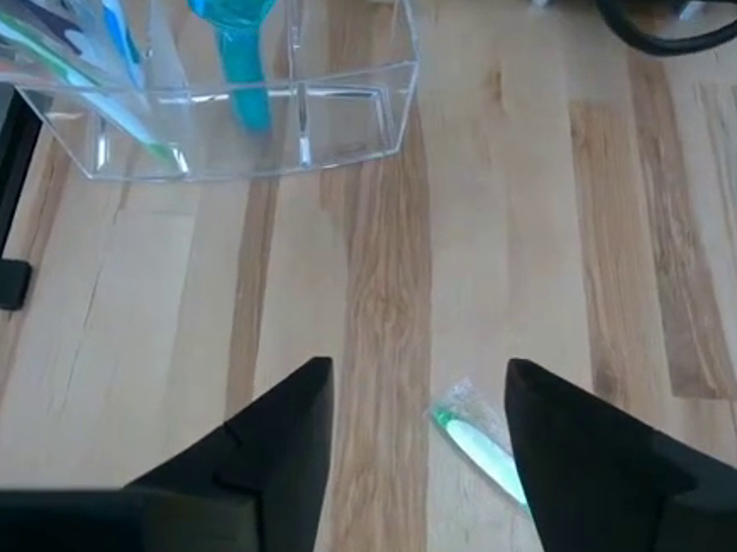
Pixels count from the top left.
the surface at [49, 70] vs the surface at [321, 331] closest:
The surface at [49, 70]
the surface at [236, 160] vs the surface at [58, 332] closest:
The surface at [58, 332]
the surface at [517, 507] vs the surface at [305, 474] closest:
The surface at [305, 474]
